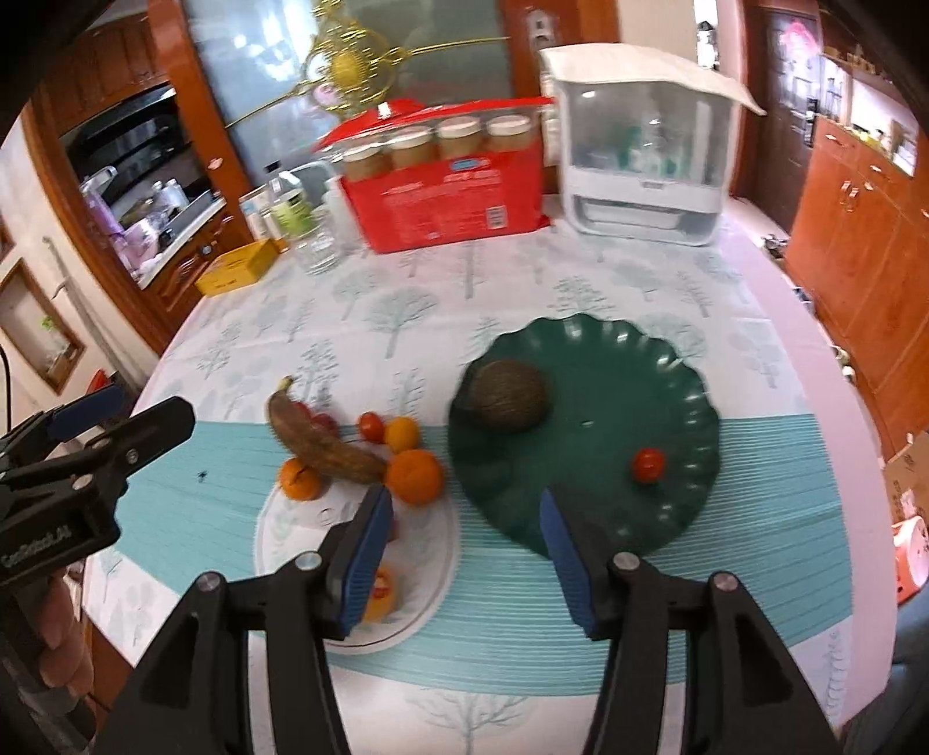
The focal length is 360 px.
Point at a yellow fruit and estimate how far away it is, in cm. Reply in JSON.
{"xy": [401, 436], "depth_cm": 30.0}
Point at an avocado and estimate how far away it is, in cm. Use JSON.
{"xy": [508, 391], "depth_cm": 26.6}
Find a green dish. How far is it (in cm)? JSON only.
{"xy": [624, 394], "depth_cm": 30.5}
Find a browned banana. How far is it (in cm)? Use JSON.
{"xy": [305, 439], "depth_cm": 28.2}
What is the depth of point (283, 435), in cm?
28.4
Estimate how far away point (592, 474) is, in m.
0.27
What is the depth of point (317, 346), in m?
0.43
